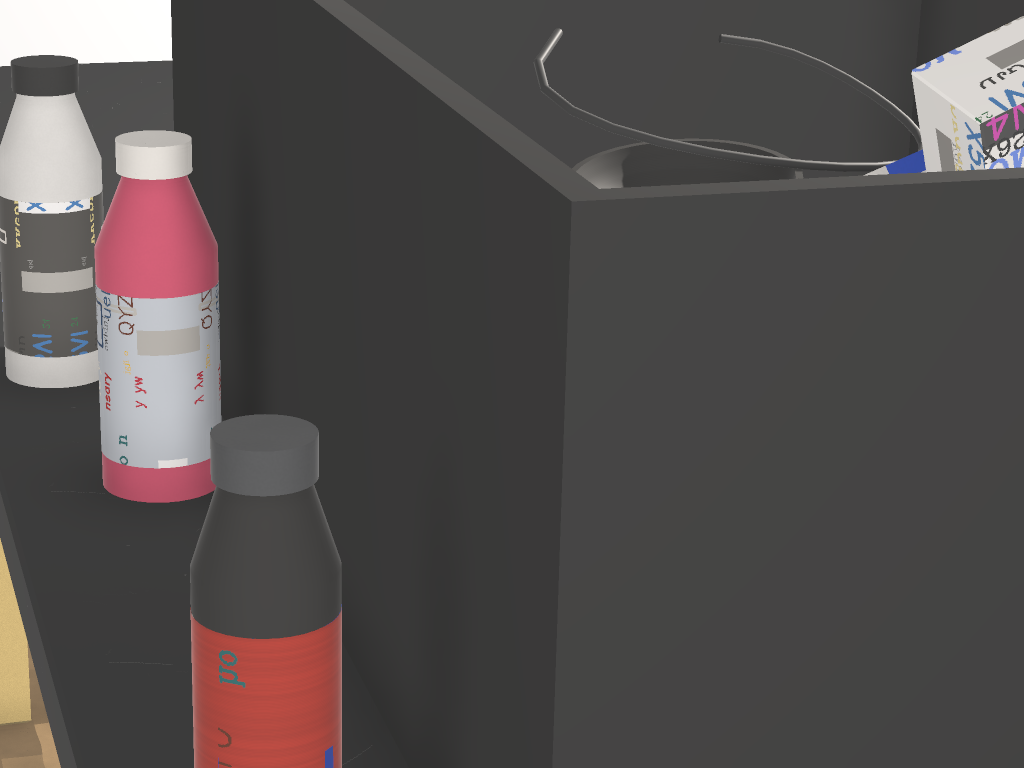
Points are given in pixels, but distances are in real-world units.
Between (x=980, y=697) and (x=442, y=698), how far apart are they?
0.16m

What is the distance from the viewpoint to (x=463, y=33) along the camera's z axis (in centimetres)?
111.6

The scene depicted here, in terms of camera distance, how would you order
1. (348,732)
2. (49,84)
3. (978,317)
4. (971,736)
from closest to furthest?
(978,317)
(971,736)
(348,732)
(49,84)

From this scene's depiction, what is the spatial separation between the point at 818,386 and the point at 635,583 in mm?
66

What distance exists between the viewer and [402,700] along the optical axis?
72.0 centimetres

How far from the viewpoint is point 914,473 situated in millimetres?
571

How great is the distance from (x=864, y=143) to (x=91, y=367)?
42.5 centimetres

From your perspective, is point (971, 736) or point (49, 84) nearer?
point (971, 736)

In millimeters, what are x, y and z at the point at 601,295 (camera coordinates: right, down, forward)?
(21, -21, 530)

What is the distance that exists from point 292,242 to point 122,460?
14.0 centimetres

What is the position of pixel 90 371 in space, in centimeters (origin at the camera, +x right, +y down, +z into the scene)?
(-19.7, -0.6, 105.9)

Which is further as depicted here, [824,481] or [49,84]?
[49,84]

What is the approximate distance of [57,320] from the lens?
1.04 metres

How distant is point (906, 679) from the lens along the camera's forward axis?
0.59 meters

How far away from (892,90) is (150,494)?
19.07 inches

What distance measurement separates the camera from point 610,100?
1150 millimetres

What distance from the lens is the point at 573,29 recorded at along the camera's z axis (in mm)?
1132

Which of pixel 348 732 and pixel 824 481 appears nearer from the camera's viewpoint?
pixel 824 481

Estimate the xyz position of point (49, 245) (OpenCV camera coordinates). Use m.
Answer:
(-0.210, -0.063, 1.030)

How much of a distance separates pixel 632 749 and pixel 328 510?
0.854ft

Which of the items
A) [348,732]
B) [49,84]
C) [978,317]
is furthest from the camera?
[49,84]

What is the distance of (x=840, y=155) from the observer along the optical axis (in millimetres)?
1198

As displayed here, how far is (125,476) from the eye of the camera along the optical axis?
3.026 ft
